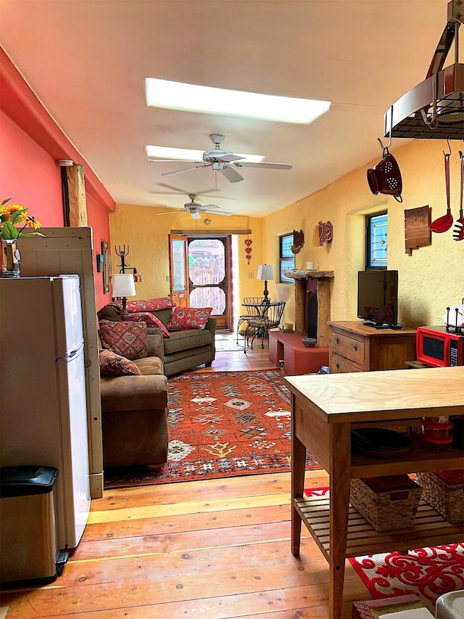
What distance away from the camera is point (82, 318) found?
2.48 meters

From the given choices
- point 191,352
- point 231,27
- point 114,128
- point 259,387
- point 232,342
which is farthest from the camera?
point 232,342

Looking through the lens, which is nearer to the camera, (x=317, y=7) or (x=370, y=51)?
(x=317, y=7)

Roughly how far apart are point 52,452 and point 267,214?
7190mm

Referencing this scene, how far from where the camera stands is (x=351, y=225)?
481 cm

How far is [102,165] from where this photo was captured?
16.0ft

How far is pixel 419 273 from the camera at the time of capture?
359 centimetres

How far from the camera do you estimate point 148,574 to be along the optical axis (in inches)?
75.8

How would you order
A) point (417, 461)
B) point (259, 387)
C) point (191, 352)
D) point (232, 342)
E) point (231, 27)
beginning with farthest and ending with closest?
point (232, 342) → point (191, 352) → point (259, 387) → point (231, 27) → point (417, 461)

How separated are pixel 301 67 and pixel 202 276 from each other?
7.02 m

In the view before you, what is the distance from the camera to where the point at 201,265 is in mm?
9250

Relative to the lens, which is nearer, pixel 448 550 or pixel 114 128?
pixel 448 550

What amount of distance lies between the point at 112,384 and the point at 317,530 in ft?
5.47

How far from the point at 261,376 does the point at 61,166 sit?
3353mm

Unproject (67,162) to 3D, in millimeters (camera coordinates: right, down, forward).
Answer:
(-1544, -1378, 3902)

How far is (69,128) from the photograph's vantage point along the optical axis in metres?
3.45

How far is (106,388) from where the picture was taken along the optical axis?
2818 millimetres

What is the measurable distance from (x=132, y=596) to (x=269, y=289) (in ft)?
23.5

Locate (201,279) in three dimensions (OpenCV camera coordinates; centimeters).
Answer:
(-67, -66, 925)

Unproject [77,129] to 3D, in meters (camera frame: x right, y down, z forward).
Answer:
(-1.30, -1.51, 3.50)

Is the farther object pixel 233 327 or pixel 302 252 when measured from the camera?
pixel 233 327

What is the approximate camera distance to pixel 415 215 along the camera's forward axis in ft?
11.8

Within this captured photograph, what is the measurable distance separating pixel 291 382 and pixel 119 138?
301 cm
